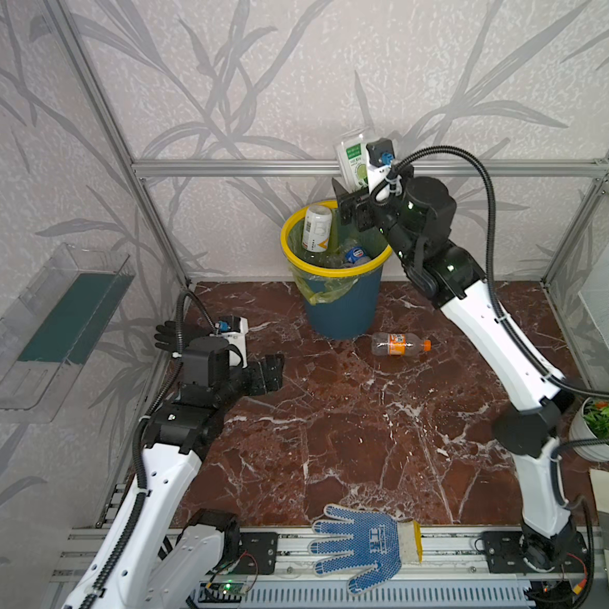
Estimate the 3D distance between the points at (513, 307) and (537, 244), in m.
0.212
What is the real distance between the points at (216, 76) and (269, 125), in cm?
14.4
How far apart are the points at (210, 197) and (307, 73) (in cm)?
41.7
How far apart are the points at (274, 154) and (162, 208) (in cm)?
36.9
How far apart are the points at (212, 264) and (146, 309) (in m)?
0.252
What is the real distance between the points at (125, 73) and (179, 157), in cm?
19.4
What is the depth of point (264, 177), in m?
1.018
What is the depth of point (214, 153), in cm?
96.2
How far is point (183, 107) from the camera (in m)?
0.878
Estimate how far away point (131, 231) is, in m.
1.011
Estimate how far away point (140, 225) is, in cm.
105.1
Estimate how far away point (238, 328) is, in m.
0.673
